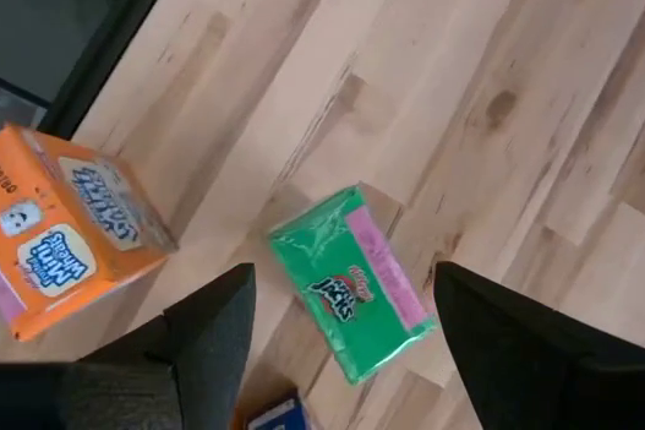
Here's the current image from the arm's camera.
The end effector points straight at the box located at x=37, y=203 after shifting 112 mm to the left and 7 mm up.
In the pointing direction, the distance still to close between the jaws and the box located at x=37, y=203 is 40 mm.
